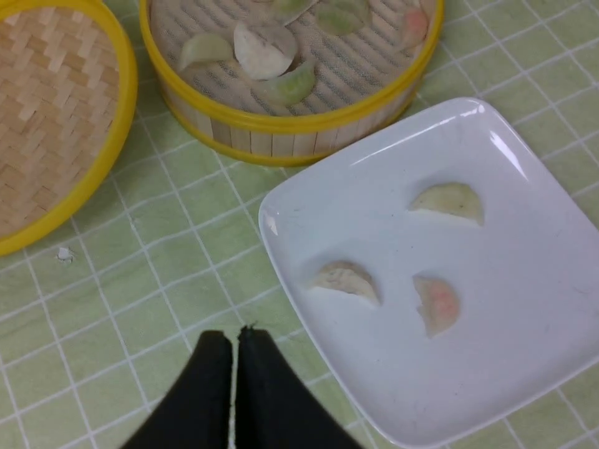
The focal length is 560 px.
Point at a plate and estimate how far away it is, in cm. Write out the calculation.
Location: (528, 267)
Edges: (374, 134), (524, 404)
Span in pixels = sqrt((524 - 374)**2 + (404 - 134)**2) = 309 px
Actual span ~ 23.8 cm
Depth = focal length * actual span / span in pixels = 560 * 23.8 / 309 = 43.1 cm
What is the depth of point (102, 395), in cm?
44.4
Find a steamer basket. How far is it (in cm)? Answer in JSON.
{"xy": [267, 135], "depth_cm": 45.5}
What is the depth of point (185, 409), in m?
0.083
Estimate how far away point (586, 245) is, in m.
0.444
